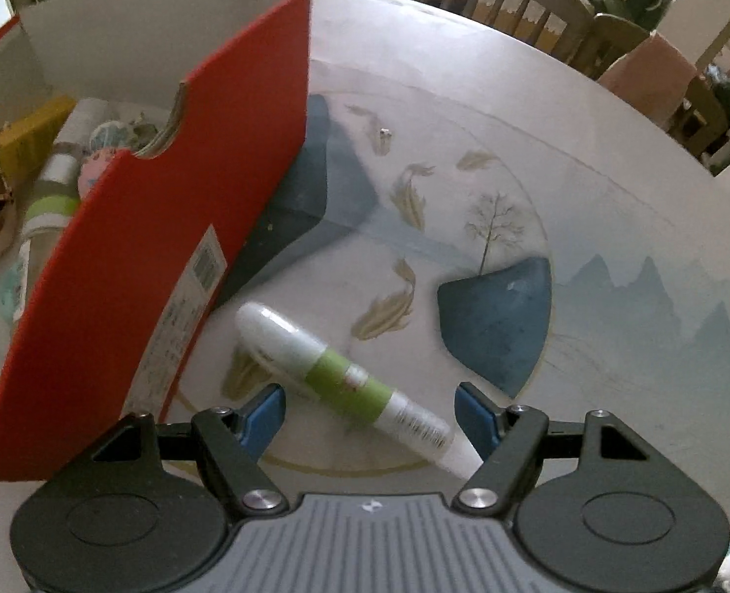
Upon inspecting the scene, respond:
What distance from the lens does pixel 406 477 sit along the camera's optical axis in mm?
161

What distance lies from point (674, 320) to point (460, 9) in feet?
5.641

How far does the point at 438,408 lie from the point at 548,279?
0.109m

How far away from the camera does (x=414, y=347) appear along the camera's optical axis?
0.605 feet

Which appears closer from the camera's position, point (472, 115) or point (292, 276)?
point (292, 276)

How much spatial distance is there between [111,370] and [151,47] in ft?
0.663

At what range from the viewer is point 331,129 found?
0.229m

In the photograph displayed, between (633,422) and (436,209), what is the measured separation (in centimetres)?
19.3

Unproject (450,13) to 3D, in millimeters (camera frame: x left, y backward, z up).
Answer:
(-97, -326, 328)

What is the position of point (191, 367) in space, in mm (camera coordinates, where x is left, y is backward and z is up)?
(85, -164, -34)

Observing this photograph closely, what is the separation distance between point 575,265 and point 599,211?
0.220ft

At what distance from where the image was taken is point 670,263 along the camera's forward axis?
0.242 metres

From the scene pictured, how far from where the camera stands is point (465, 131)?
0.812ft

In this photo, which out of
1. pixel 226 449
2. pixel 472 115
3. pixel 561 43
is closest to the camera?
pixel 226 449

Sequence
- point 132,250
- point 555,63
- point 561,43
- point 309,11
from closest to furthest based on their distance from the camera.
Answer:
point 132,250, point 309,11, point 555,63, point 561,43

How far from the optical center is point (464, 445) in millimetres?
169

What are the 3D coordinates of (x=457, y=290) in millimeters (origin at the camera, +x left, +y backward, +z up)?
(-50, -199, 4)

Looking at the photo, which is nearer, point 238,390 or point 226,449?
point 226,449

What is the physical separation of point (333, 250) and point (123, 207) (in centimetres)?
12.4

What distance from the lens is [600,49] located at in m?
0.581

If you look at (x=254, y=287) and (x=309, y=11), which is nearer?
(x=309, y=11)

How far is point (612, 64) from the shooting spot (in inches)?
23.77

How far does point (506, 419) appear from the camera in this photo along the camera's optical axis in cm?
9.9
